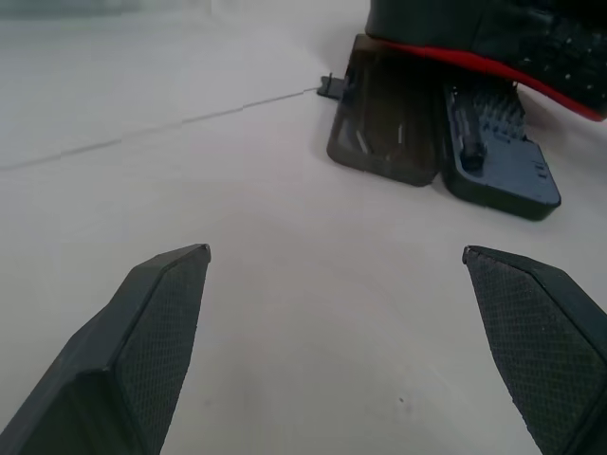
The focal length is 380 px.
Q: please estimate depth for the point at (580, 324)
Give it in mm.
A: About 63 mm
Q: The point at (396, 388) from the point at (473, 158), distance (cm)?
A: About 16.9 cm
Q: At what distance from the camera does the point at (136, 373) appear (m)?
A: About 0.061 m
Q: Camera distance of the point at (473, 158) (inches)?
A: About 9.9 in
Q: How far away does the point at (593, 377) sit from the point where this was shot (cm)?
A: About 5.8 cm
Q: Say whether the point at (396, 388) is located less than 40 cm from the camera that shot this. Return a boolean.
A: True
